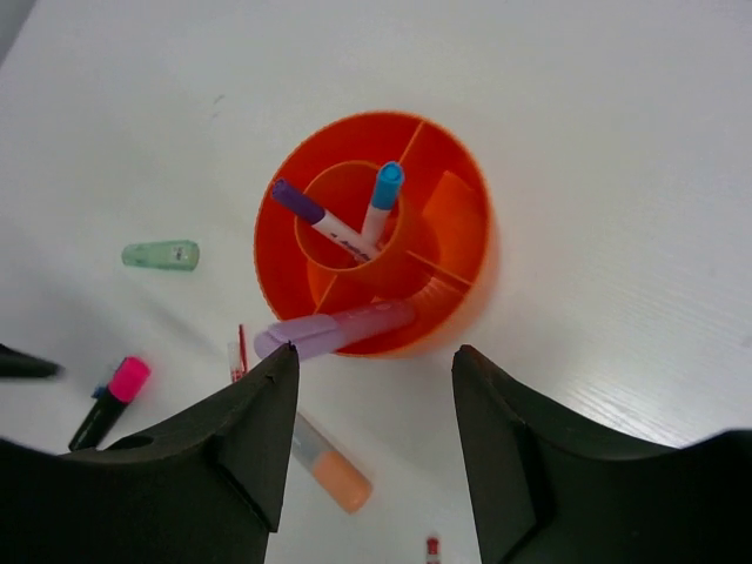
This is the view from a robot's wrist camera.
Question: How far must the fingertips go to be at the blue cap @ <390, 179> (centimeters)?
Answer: 10.1 centimeters

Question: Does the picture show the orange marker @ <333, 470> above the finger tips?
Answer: no

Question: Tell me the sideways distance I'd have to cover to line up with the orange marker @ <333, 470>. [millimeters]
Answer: left 34 millimeters

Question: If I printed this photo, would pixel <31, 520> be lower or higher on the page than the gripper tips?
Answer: lower

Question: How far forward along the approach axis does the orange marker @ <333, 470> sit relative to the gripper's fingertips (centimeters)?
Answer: 3.7 centimeters

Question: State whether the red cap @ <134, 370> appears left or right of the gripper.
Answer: left

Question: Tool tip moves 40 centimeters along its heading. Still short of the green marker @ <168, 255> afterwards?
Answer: no

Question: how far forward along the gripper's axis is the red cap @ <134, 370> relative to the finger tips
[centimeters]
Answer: 13.3 centimeters

